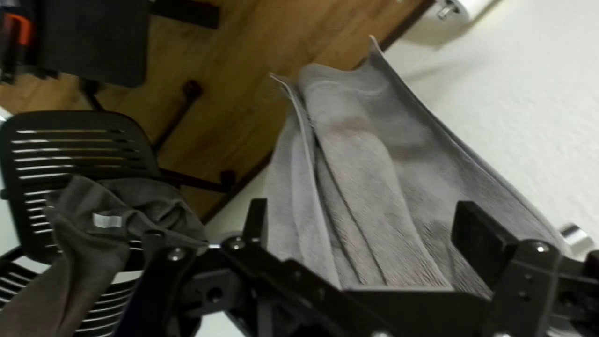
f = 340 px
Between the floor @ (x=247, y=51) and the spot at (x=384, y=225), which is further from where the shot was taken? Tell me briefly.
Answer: Looks like the floor @ (x=247, y=51).
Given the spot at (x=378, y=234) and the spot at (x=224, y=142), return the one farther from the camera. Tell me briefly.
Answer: The spot at (x=224, y=142) is deeper.
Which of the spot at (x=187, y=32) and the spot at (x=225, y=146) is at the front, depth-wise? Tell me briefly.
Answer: Closer: the spot at (x=187, y=32)
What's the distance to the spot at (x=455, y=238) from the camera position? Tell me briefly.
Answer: That's 0.16 metres.
